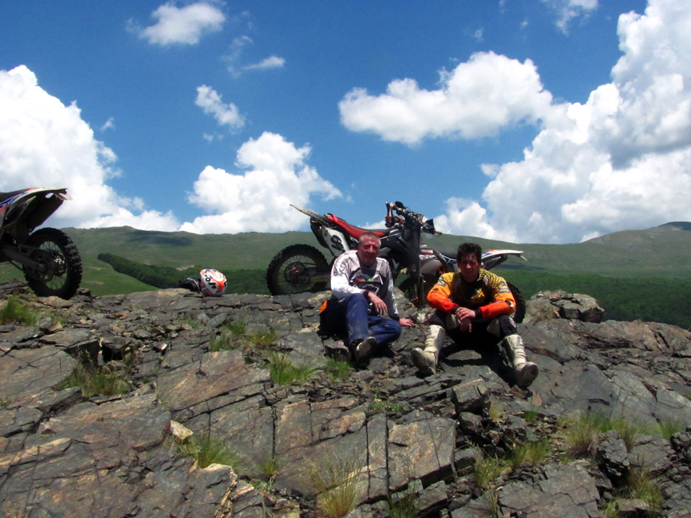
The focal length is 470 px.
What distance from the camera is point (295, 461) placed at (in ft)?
13.3

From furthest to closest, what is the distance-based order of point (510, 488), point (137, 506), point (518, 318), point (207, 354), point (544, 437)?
point (518, 318) → point (207, 354) → point (544, 437) → point (510, 488) → point (137, 506)

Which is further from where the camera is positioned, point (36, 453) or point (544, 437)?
point (544, 437)

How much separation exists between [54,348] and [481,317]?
527 centimetres

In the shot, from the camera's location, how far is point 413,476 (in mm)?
3805

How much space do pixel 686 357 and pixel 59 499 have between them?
956 centimetres

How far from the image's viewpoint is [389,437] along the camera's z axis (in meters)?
4.25

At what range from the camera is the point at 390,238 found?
956 cm

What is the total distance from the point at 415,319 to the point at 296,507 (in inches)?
209

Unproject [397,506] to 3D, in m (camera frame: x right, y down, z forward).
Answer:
(0.40, 1.90, 3.58)

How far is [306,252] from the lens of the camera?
386 inches

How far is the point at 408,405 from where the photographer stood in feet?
15.8

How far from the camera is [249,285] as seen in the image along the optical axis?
21344 millimetres

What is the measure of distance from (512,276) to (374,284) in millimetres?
44621

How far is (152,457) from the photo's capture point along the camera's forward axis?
3691mm

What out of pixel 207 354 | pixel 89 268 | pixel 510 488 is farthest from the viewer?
pixel 89 268

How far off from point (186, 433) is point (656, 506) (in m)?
3.97

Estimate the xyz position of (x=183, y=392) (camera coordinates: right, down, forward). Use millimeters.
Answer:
(-1784, 1475, 5152)

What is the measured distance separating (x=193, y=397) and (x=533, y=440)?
3477mm

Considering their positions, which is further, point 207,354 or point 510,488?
point 207,354

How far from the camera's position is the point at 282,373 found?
5488mm

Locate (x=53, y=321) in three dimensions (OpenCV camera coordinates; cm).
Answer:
(-404, 86, 646)
